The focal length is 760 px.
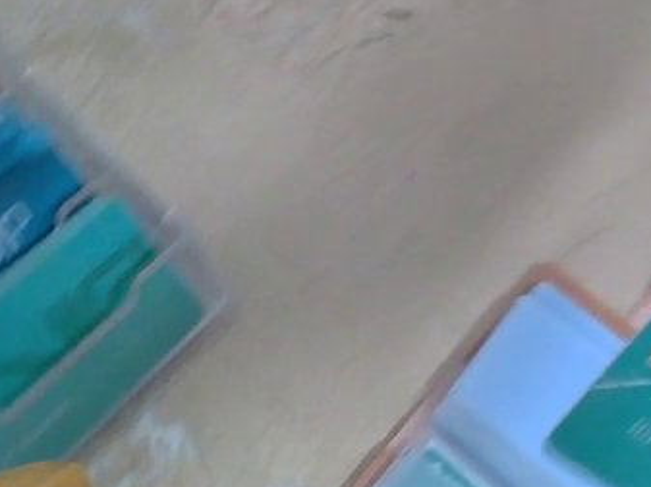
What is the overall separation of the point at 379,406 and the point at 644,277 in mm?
127

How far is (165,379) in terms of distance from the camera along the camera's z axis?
27.9 cm

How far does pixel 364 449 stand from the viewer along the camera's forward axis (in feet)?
0.893

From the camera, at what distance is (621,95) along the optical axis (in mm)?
347

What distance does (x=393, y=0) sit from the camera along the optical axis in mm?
362

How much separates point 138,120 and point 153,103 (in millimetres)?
11

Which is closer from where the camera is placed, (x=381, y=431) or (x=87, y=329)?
(x=87, y=329)

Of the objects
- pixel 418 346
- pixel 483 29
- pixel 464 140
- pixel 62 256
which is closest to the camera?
pixel 62 256

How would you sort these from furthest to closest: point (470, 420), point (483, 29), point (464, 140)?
point (483, 29), point (464, 140), point (470, 420)

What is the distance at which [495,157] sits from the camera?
328mm

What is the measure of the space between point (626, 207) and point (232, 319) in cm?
17.6

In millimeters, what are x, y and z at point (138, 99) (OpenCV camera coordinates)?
(-79, -62, 329)

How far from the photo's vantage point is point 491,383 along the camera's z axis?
0.273 m

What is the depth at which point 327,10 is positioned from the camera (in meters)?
0.357

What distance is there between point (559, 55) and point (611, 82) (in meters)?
0.029

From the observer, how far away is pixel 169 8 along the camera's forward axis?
1.152ft

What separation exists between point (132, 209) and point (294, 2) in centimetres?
15.1

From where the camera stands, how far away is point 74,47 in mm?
338

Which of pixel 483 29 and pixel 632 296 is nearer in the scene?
pixel 632 296

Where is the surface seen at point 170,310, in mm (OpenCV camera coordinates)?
(-52, 23, 268)

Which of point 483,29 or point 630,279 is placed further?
point 483,29

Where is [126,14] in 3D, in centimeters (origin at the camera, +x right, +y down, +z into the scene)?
(-8.9, -10.4, 34.8)

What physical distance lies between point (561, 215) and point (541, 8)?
118mm
